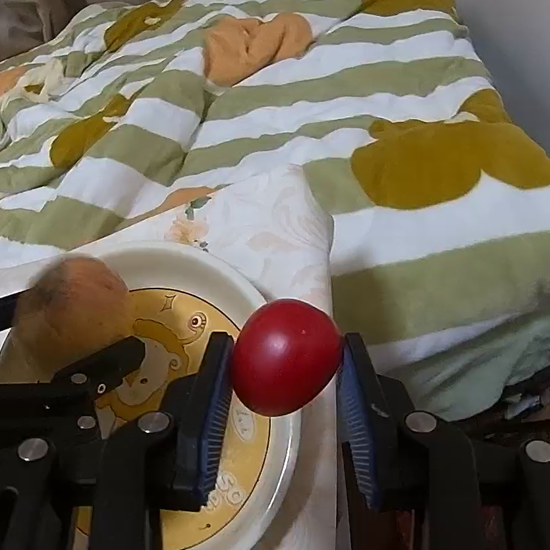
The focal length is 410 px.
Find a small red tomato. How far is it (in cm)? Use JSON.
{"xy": [287, 348], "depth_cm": 10.6}
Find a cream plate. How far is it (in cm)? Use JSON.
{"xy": [188, 295], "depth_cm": 23.8}
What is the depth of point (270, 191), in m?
0.267
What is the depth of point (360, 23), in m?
0.687
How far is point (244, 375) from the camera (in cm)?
10.8
